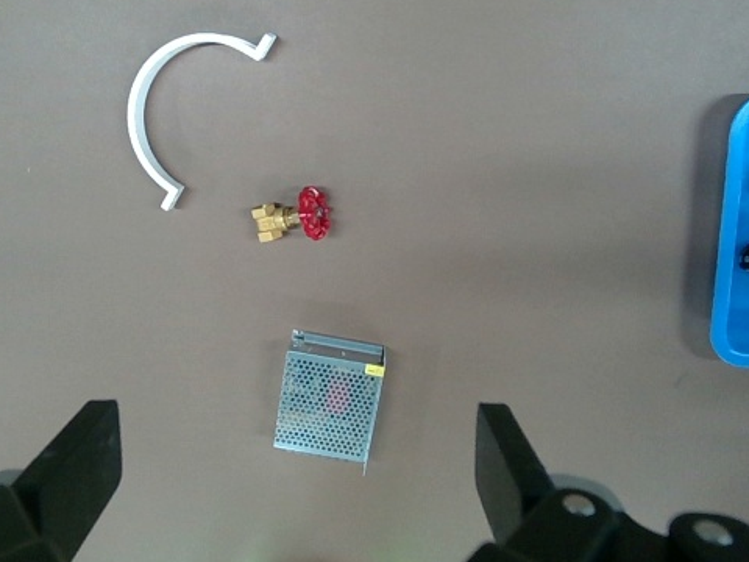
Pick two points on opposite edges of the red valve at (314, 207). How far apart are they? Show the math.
Real size ≈ 4.9 cm
Opposite edges: (314, 188), (314, 239)
Apparent size = 239 - 188 = 51 px
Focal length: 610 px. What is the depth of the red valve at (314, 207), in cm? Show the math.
Distance from the camera = focal length × real size / apparent size = 610 × 4.9 / 51 = 58.6 cm
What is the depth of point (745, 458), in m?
0.631
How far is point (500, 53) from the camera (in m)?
0.571
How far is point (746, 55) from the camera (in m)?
0.557
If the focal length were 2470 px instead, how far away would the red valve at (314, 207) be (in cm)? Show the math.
Distance from the camera = focal length × real size / apparent size = 2470 × 4.9 / 51 = 237.3 cm
